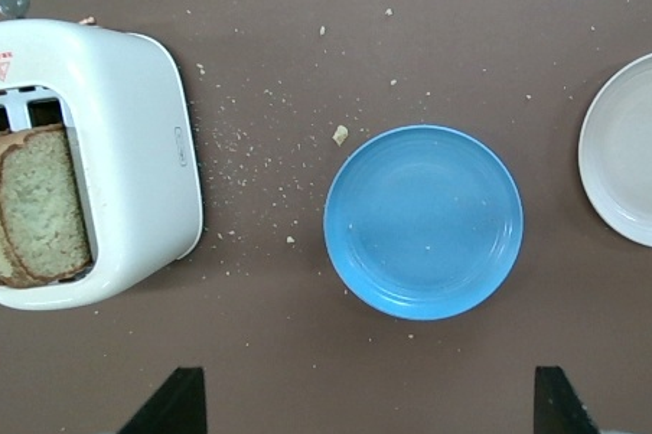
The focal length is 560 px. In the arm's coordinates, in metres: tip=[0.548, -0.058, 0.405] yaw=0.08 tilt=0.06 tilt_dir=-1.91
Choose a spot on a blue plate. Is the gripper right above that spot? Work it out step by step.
Blue plate: at (423, 204)
Where the gripper would land: (407, 171)
Gap right in the picture ≈ 0.015 m
Gap up in the picture ≈ -0.033 m
Picture right, in the arm's axes = (cos(yaw), sin(yaw)) = (cos(0.08), sin(0.08)) = (0.997, 0.080)
Picture up, in the arm's axes = (-sin(yaw), cos(yaw)) = (-0.080, 0.997)
Move = gap right * picture right + gap up * picture up = 0.015 * (0.997, 0.080) + (-0.033) * (-0.080, 0.997) = (0.018, -0.032) m
Target = tip + move = (0.548, -0.058) + (0.018, -0.032) = (0.566, -0.090) m
Length of the move = sqrt(0.018^2 + (-0.032)^2) = 0.037 m
Lined up (within 0.02 m)? 0.037 >= 0.02, so no
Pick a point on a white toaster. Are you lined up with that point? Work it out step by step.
White toaster: at (16, 74)
Where the gripper would land: (407, 171)
Gap right in the picture ≈ -0.279 m
Gap up in the picture ≈ 0.101 m
Picture right, in the arm's axes = (cos(yaw), sin(yaw)) = (cos(0.08), sin(0.08)) = (0.997, 0.080)
Picture up, in the arm's axes = (-sin(yaw), cos(yaw)) = (-0.080, 0.997)
Move = gap right * picture right + gap up * picture up = -0.279 * (0.997, 0.080) + 0.101 * (-0.080, 0.997) = (-0.286, 0.078) m
Target = tip + move = (0.548, -0.058) + (-0.286, 0.078) = (0.262, 0.020) m
Length of the move = sqrt((-0.286)^2 + 0.078^2) = 0.296 m
Lined up (within 0.02 m)? 0.296 >= 0.02, so no
